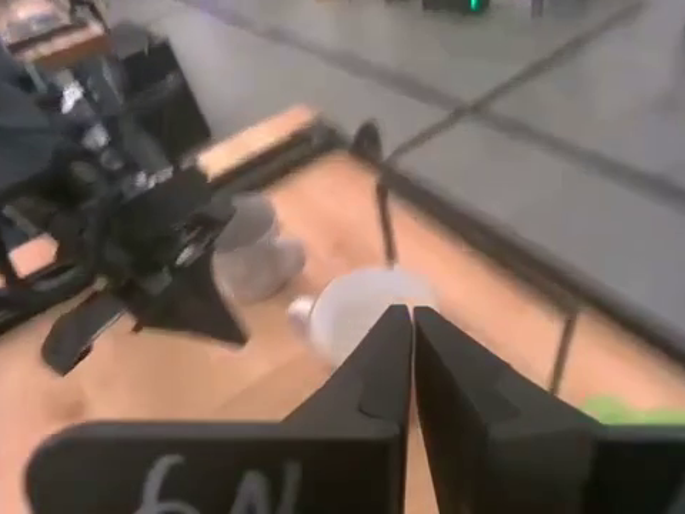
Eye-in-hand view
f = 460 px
> For this image, determine the depth of pixel <283, 43>. [m]
Pixel <283, 43> sits about 3.82 m away.
> How much more distant than pixel <20, 183> is pixel <406, 47>, in m?
3.00 m behind.
> Estimate the camera's range to pixel <0, 366>. [m]
Around 0.62 m.
> Hey, which is nearer the camera, pixel <523, 183> or pixel <259, 84>?
That would be pixel <523, 183>.
